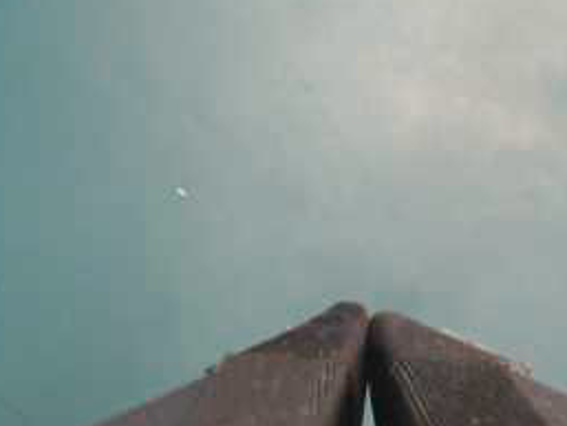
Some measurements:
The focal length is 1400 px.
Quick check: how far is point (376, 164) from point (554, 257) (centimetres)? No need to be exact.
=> Best guess: 3 cm.
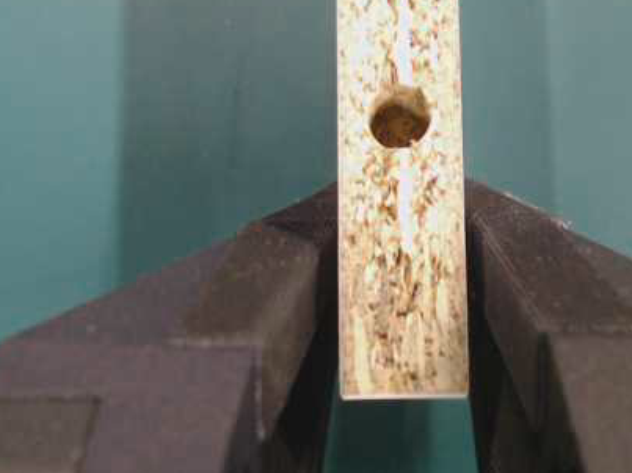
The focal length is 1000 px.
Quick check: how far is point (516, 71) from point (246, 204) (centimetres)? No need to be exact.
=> Best guess: 5 cm.
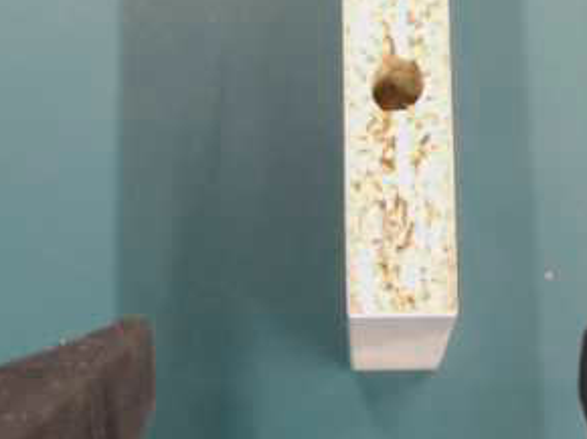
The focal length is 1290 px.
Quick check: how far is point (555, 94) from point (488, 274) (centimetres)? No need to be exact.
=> Best guess: 4 cm.
